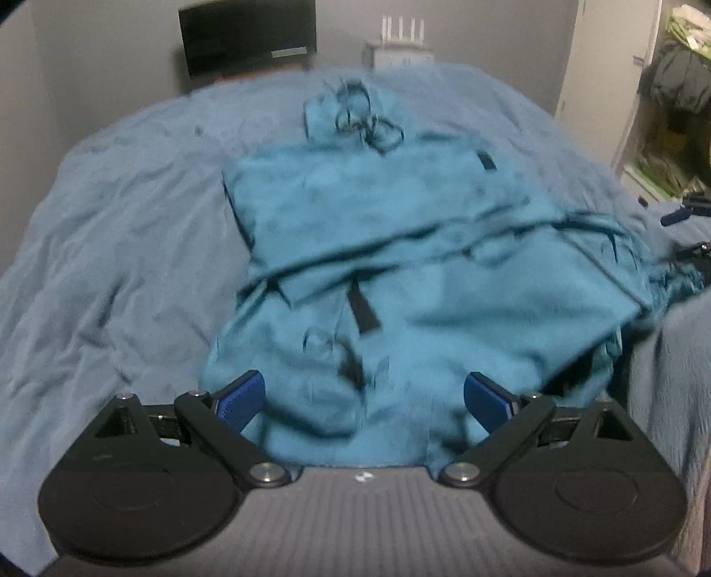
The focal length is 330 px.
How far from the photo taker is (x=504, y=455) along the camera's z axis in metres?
0.068

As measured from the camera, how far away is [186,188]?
567 millimetres

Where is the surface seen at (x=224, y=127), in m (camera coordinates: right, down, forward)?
(-0.381, -0.483, 0.760)

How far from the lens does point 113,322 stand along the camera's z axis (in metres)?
0.399

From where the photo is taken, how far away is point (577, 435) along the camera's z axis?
7.2 cm

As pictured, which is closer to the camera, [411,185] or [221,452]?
[221,452]

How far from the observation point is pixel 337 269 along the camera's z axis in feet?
1.371

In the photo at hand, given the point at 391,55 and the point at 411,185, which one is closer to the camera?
the point at 411,185

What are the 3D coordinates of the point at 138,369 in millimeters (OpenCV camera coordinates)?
(-301, 84, 368)

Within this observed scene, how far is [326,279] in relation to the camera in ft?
1.342

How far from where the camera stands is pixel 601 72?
5.358 feet

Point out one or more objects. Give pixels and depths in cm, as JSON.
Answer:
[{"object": "dark TV", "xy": [246, 37], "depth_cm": 141.2}, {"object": "teal hooded garment", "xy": [400, 231], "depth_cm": 49.3}, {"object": "blue bed blanket", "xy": [110, 244], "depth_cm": 46.7}, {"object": "white router", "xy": [401, 33], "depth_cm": 170.8}]

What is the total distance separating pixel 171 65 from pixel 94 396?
6.717 feet

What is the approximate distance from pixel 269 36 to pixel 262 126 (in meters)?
1.385

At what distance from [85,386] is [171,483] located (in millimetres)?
454

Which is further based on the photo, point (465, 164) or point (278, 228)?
point (465, 164)

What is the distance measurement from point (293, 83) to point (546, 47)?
2.348 meters

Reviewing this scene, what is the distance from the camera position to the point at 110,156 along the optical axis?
2.355ft
